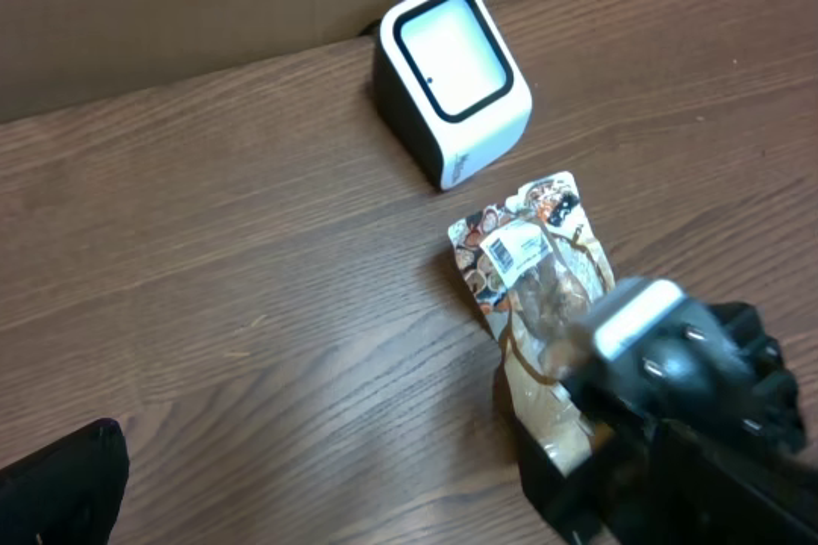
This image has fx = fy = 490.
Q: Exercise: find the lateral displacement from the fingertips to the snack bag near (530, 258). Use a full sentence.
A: Taken left-right from the claw, the snack bag is located 11 centimeters to the right.
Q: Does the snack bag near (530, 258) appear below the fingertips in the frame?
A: No.
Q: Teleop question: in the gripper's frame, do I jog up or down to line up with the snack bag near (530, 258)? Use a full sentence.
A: In the tool frame, the vertical direction toward the snack bag near (530, 258) is down.
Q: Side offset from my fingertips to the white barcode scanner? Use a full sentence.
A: The off-center distance of the white barcode scanner from the gripper centerline is 5 centimeters to the right.
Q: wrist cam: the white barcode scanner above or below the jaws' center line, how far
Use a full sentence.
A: In the eye-in-hand camera, the up/down gap between the gripper's aim and the white barcode scanner is 3 centimeters up.
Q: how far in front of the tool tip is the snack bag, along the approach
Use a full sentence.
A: The fingertips would draw level with the snack bag after a forward move of 26 centimeters.
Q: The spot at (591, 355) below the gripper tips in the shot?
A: No.
